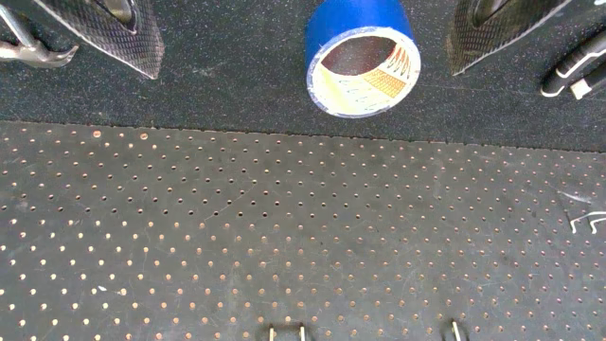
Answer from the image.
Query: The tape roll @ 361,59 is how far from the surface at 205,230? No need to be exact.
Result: 23 cm.
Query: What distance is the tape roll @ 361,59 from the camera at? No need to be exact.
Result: 29 cm.
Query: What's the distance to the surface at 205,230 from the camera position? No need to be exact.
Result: 32 cm.
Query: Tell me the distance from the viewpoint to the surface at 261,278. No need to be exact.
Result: 31 cm.
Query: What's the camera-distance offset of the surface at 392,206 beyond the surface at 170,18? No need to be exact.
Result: 11 cm.
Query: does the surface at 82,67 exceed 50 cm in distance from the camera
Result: No.
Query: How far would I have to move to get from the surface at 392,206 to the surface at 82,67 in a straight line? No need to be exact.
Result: 34 cm.
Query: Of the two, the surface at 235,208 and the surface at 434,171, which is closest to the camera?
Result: The surface at 235,208.
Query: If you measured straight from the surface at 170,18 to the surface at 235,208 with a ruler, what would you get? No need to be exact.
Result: 19 cm.
